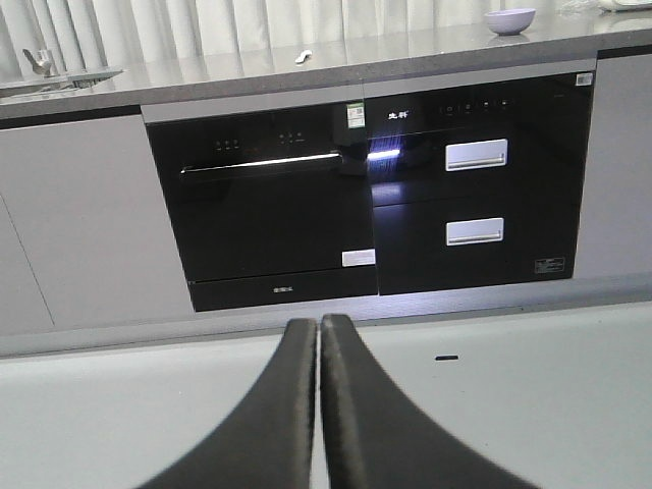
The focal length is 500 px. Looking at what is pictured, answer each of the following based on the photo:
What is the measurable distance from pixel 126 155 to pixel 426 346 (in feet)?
3.31

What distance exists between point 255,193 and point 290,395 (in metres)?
1.36

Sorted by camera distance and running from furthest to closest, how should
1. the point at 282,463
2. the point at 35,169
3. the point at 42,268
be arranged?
the point at 42,268 > the point at 35,169 > the point at 282,463

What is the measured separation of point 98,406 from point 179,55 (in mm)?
1265

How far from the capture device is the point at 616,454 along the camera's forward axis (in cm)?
109.3

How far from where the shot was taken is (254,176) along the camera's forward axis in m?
1.40

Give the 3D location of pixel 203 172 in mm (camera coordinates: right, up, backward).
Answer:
(-298, 141, -1388)

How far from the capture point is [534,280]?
5.107ft

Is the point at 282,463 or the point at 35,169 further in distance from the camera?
the point at 35,169

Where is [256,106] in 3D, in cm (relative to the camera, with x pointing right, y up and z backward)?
(-14.7, 30.7, -132.7)

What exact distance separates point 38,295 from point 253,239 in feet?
2.29

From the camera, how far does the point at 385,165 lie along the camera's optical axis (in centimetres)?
139.5

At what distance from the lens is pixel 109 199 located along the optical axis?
1.43 meters

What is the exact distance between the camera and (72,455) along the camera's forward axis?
1271mm

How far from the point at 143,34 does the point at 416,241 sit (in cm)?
116.3

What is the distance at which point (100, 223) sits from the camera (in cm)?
146.7

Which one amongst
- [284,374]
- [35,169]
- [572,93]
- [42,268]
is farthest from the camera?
[42,268]

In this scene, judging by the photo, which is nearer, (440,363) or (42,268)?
(440,363)

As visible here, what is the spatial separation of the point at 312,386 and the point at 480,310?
63.86 inches

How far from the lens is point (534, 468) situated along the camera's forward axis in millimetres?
1090

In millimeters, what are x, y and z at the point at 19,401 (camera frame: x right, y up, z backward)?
(-838, -509, -1475)

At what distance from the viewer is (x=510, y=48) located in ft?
4.08

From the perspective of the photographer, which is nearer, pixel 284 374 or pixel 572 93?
pixel 284 374
